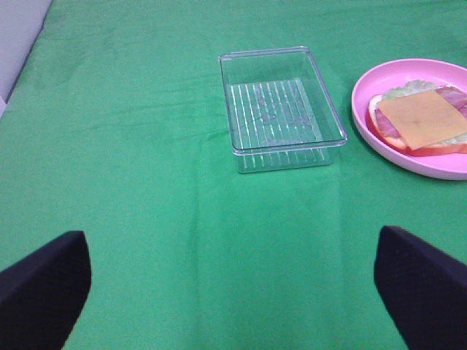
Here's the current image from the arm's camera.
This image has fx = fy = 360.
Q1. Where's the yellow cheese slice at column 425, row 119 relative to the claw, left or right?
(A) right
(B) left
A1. (A) right

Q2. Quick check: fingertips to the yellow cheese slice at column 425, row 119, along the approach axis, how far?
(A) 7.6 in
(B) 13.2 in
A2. (B) 13.2 in

